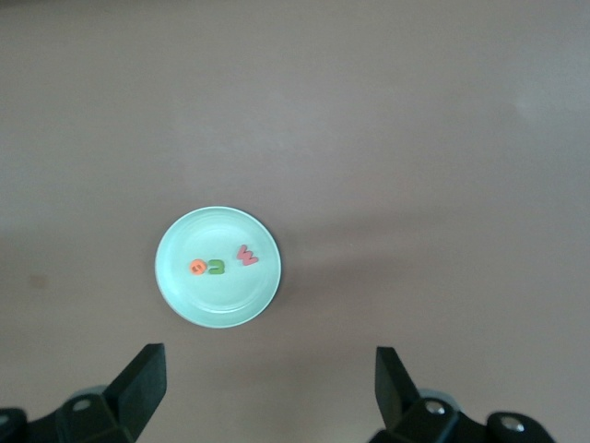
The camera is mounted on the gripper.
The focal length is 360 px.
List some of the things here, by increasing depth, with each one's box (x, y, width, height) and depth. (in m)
1. orange letter: [189, 259, 18, 16], 0.580 m
2. turquoise plate: [155, 207, 126, 121], 0.584 m
3. green letter: [208, 259, 17, 16], 0.584 m

